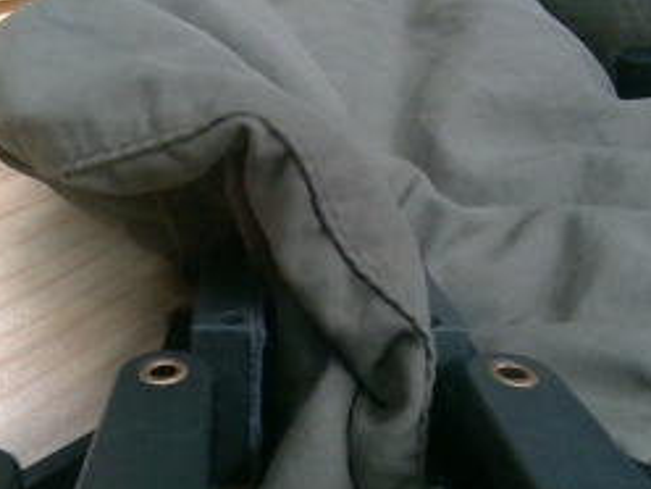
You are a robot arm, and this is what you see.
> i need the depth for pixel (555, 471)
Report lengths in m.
0.058 metres.
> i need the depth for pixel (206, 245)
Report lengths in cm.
9.4 centimetres.
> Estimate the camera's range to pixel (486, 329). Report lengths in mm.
109 millimetres.
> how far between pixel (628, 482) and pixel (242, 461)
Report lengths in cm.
4.6 centimetres.
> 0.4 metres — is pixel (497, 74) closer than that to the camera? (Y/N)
Y.
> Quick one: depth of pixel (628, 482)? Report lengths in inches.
2.2 inches.
